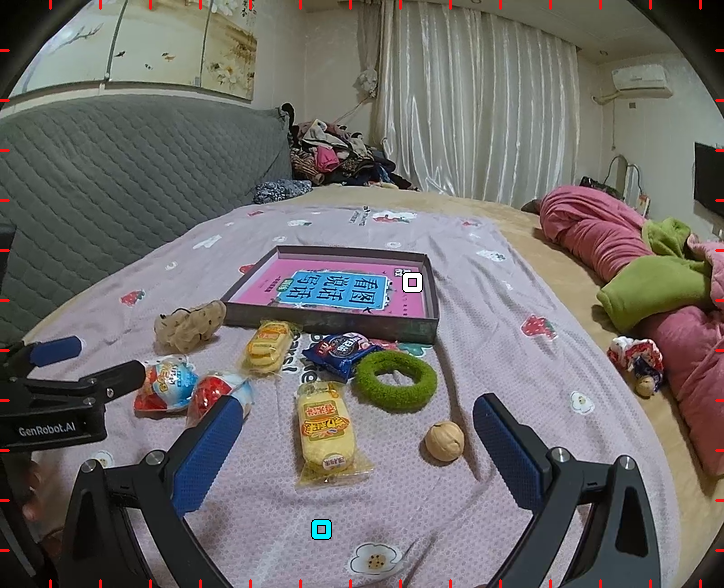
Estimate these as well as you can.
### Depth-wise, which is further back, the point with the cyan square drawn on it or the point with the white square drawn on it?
the point with the white square drawn on it

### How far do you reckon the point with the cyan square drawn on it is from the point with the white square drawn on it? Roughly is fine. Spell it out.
four hundred two millimetres

